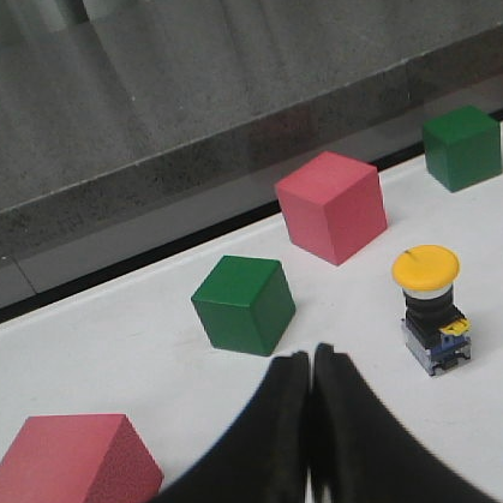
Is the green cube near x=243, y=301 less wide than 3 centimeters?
no
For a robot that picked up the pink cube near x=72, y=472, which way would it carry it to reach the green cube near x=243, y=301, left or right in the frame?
right
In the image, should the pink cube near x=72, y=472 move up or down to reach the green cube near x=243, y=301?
up
